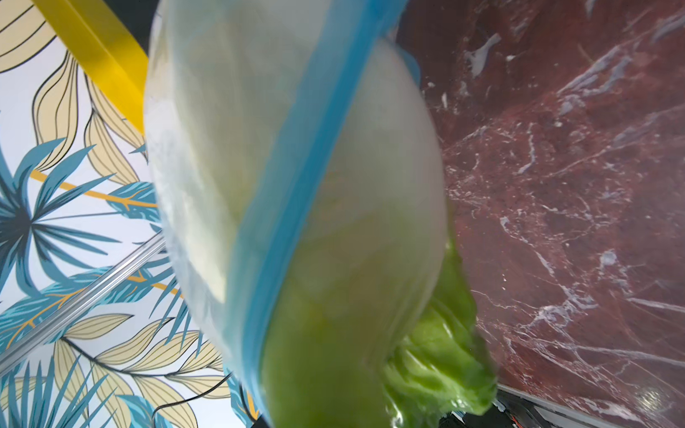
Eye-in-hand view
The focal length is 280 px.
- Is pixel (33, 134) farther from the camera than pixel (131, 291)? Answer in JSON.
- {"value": false}
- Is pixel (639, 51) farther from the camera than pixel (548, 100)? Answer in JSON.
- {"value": false}
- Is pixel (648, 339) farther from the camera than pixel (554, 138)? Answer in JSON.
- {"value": true}
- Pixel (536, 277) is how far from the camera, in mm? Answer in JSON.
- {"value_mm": 246}
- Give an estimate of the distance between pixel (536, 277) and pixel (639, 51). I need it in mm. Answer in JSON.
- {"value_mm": 173}
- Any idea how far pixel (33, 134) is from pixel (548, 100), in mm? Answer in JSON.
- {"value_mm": 651}
